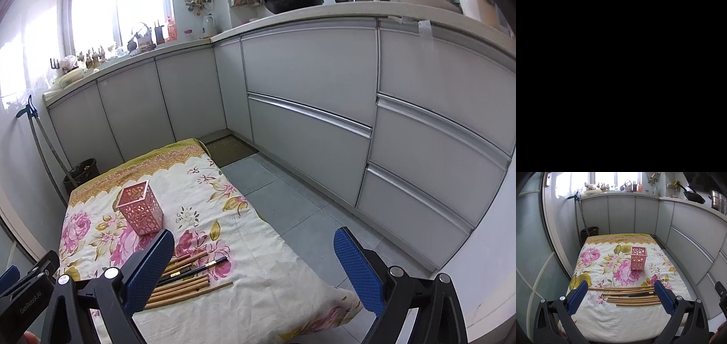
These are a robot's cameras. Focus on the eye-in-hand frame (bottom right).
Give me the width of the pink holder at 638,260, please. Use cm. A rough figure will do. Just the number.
7

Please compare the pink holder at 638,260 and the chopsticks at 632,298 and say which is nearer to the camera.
chopsticks

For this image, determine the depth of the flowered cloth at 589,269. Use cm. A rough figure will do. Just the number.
42

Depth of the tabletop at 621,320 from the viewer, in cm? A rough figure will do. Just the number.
23

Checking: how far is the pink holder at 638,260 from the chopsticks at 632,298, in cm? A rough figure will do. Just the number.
17

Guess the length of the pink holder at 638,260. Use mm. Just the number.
122

